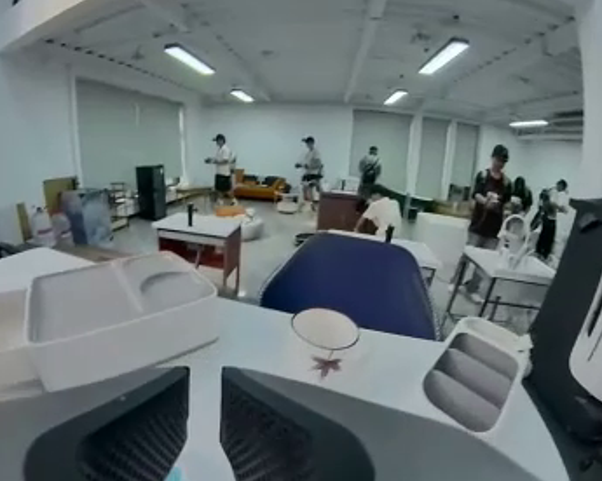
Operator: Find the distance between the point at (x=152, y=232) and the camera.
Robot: 3.61 metres.
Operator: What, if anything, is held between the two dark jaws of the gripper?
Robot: Nothing appears to be held
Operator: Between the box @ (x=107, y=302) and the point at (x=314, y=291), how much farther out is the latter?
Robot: 0.40 metres.
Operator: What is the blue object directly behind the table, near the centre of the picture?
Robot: The back of a chair
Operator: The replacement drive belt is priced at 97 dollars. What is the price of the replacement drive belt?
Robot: 97 dollars
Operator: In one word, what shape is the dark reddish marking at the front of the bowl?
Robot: Leaf
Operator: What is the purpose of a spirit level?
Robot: A spirit level is used to check whether a surface is perfectly horizontal or vertical.
